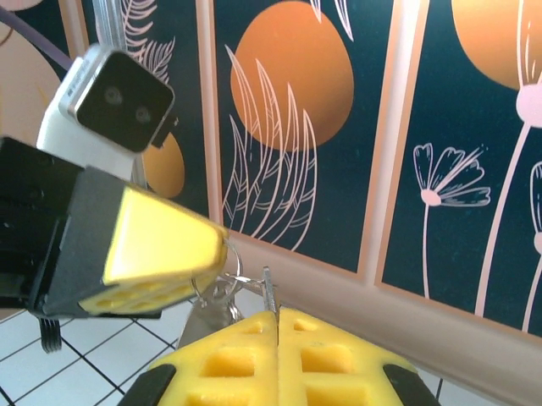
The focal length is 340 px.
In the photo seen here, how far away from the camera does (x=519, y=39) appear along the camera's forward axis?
36.5 centimetres

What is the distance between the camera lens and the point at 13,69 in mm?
602

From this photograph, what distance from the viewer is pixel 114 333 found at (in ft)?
1.96

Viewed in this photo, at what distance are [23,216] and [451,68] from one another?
45.8 cm

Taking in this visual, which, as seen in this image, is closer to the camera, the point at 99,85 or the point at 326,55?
the point at 99,85

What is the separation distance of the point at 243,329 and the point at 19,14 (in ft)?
2.52

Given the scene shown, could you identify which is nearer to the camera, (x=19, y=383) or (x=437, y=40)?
(x=437, y=40)

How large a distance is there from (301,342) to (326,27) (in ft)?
1.65

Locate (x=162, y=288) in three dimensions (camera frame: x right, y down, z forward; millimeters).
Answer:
(-40, 30, 123)

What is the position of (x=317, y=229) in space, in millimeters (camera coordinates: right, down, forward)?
(83, 41, 600)

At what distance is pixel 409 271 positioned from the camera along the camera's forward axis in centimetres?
52.7

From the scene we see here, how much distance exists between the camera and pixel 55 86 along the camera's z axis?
2.176ft

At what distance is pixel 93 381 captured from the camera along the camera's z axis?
0.51 m

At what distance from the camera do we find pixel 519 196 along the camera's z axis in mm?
412

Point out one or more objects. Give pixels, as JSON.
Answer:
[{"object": "key", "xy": [268, 292]}]

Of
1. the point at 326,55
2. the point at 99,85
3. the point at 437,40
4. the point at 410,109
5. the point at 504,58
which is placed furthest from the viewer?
the point at 326,55

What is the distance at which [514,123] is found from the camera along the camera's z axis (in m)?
0.39

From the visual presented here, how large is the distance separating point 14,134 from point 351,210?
2.097 feet
